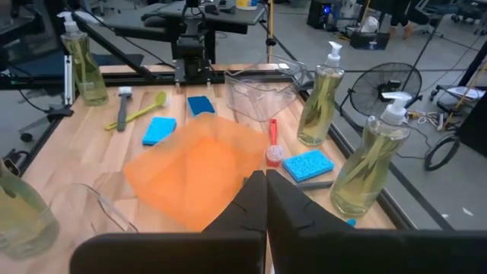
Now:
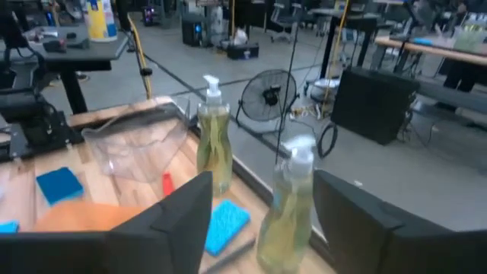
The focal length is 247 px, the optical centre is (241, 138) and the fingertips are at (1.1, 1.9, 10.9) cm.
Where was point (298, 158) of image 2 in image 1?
[392, 110]
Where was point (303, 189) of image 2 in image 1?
[389, 138]
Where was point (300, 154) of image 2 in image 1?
[395, 106]
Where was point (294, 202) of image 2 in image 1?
[379, 148]
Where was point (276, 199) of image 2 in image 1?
[362, 145]
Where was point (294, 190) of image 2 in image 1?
[381, 135]
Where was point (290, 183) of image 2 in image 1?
[379, 131]
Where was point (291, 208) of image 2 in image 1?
[375, 157]
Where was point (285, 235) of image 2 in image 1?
[361, 183]
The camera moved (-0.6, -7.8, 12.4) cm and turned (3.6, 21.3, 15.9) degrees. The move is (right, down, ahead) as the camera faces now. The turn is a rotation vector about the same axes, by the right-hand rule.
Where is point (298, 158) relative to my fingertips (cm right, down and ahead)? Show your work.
Match in image 1: (392, 110)
Lens distortion: small
Corrected for the turn = (392, 110) rotated by (-3.6, -21.3, -15.9) degrees = (276, 105)
Disparity in y = 105 - 158 = -53 px
Pixels from centre = 105 - 138 = -33 px
Depth = (focal length × move down - pixels from centre × move ahead) / disparity = (247 × (-7.8) - (-33) × 12.4) / (-53) = (-1926.6 - (-409.2)) / (-53) = -1517.4 / (-53) = 28.6 cm
Right of the camera = (x - centre x) × depth / focal length = (298 - 241) × 28.6 / 247 = 6.6 cm
Down from the camera = (y - centre y) × depth / focal length = (158 - 138) × 28.6 / 247 = 2.3 cm
Offset = (right, down, depth) - fingertips = (6.6, 2.3, 28.6) - (1.1, 1.9, 10.9) = (5.5, 0.4, 17.7) cm
Between the fingers? no
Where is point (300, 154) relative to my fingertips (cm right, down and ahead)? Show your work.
Match in image 1: (395, 106)
Lens distortion: small
Corrected for the turn = (395, 106) rotated by (-3.6, -21.3, -15.9) degrees = (278, 101)
Disparity in y = 101 - 154 = -53 px
Pixels from centre = 101 - 138 = -37 px
Depth = (focal length × move down - pixels from centre × move ahead) / disparity = (247 × (-7.8) - (-37) × 12.4) / (-53) = (-1926.6 - (-458.8)) / (-53) = -1467.8 / (-53) = 27.7 cm
Right of the camera = (x - centre x) × depth / focal length = (300 - 241) × 27.7 / 247 = 6.6 cm
Down from the camera = (y - centre y) × depth / focal length = (154 - 138) × 27.7 / 247 = 1.8 cm
Offset = (right, down, depth) - fingertips = (6.6, 1.8, 27.7) - (1.1, 1.9, 10.9) = (5.5, -0.1, 16.8) cm
Between the fingers? no
